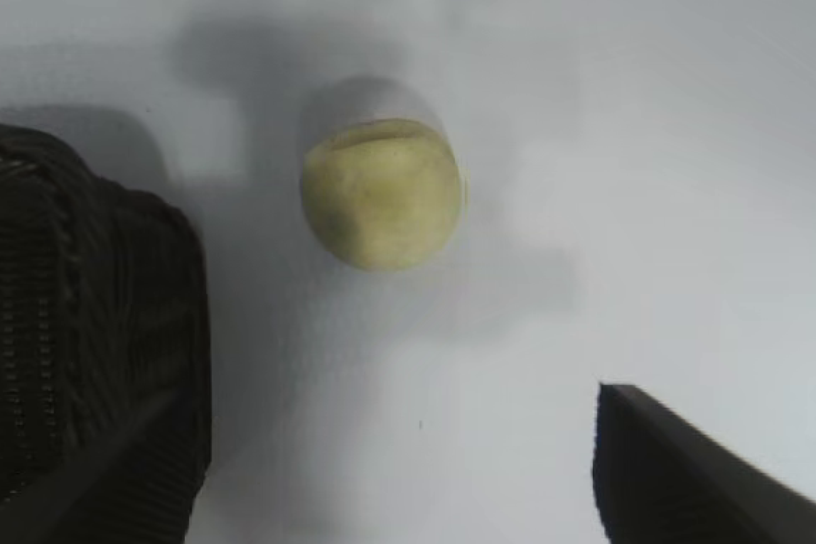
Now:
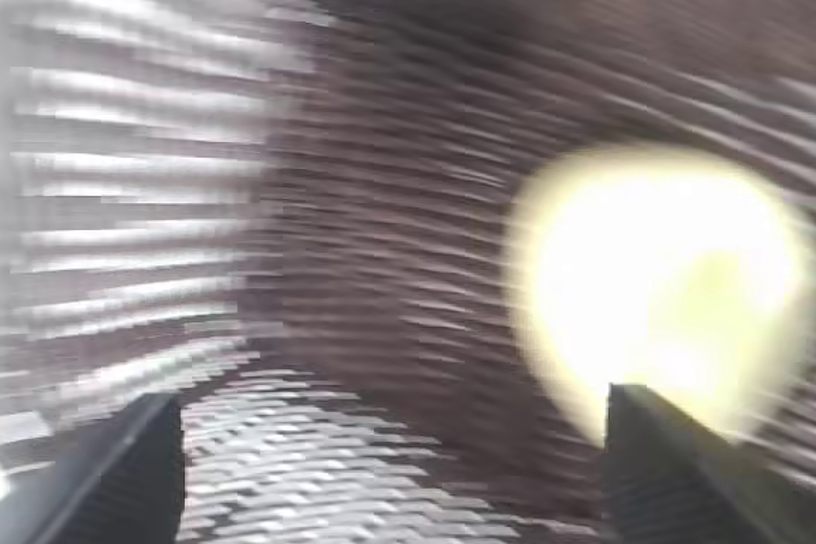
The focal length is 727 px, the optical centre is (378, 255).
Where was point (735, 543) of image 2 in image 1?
on the gripper
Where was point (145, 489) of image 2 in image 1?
on the gripper
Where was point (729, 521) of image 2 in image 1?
on the gripper
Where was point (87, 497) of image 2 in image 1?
on the gripper
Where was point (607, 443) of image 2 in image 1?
on the gripper
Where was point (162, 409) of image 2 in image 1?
on the gripper
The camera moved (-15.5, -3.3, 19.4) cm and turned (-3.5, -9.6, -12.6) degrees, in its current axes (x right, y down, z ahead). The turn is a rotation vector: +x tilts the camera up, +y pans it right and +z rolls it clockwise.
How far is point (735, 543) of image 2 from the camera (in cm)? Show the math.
Match in image 1: it moves with the camera, so can't triangulate
Depth by eye ≈ 7.7 cm
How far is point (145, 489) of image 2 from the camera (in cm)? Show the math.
Match in image 1: it moves with the camera, so can't triangulate
Depth by eye ≈ 9.8 cm
